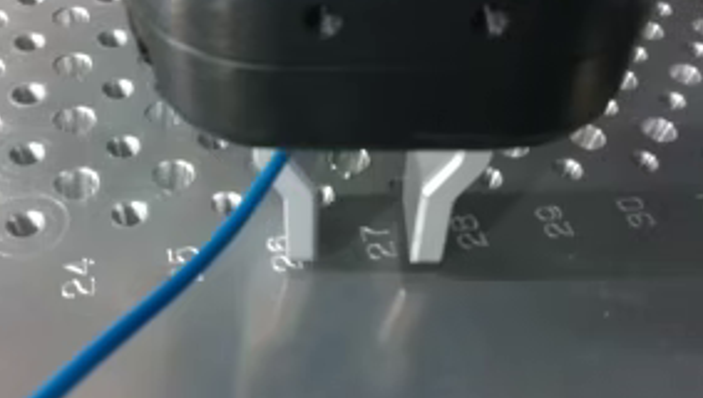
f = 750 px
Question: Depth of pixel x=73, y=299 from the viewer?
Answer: Estimated at 5.4 inches.

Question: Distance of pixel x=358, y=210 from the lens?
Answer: About 6.4 inches.

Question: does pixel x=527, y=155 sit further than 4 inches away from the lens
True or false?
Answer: true

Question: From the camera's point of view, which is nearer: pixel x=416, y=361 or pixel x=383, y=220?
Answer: Pixel x=416, y=361 is closer to the camera.

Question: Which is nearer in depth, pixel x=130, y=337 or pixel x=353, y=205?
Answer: Pixel x=130, y=337 is closer to the camera.

